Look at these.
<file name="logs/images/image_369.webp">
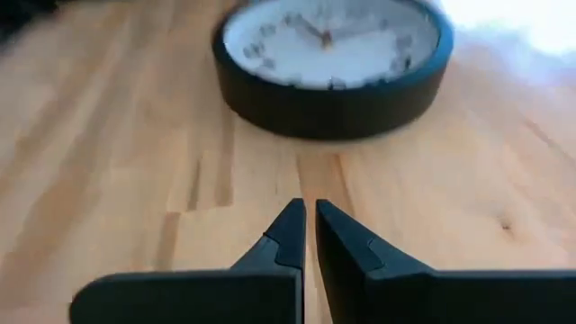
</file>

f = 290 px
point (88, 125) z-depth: 9 inches
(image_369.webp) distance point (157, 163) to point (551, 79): 13 inches
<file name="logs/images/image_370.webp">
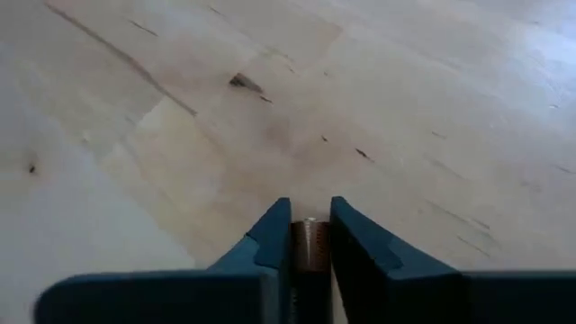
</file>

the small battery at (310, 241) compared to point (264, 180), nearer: The small battery at (310, 241)
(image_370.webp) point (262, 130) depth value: 5 inches
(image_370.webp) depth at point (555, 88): 5 inches
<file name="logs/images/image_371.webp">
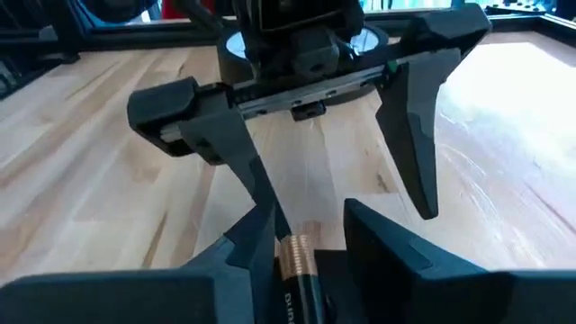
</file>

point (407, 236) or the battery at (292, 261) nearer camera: Point (407, 236)
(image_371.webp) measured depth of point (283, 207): 8 inches
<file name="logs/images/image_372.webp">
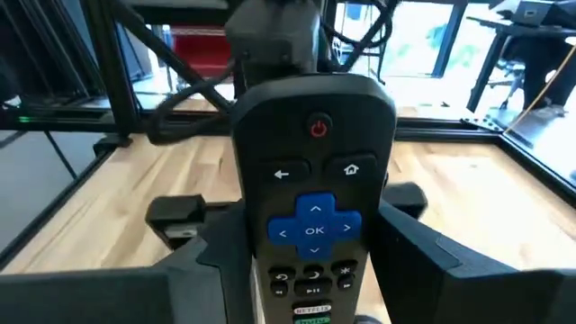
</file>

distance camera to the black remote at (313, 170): 3 inches
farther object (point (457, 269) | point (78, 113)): Point (78, 113)
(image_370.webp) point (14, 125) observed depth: 6 inches
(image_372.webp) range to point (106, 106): 24 inches
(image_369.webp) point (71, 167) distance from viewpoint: 8 inches
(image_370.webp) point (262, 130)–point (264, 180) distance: 1 inch
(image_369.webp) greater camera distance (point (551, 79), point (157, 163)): Point (551, 79)
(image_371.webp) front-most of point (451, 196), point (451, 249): Point (451, 249)
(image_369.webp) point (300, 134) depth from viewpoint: 8 inches
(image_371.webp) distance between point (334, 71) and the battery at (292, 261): 4 inches
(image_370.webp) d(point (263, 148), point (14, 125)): 5 inches
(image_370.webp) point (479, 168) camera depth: 4 inches
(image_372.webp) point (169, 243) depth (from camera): 8 inches
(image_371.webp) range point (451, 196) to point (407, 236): 6 inches
